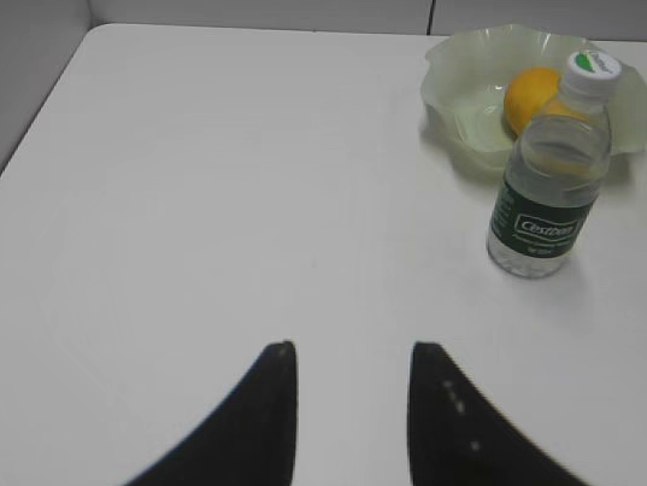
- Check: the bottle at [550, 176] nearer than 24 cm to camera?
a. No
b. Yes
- a
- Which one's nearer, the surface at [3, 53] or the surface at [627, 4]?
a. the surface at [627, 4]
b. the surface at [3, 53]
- b
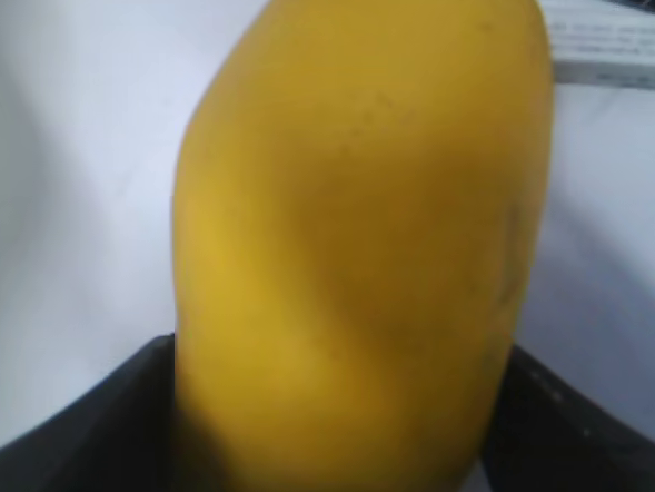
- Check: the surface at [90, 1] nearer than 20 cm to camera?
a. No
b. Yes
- b
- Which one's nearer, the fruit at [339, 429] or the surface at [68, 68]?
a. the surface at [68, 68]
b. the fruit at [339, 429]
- b
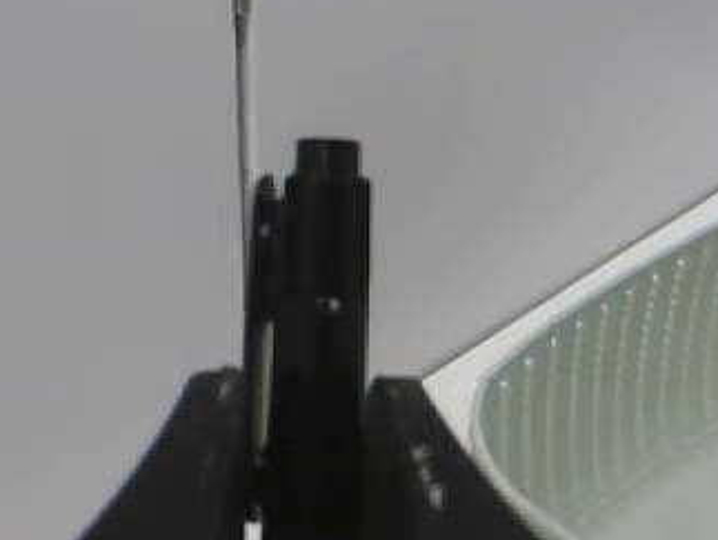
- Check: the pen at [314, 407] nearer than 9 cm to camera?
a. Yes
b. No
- b
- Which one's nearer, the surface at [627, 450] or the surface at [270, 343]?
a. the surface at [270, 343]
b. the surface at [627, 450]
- a
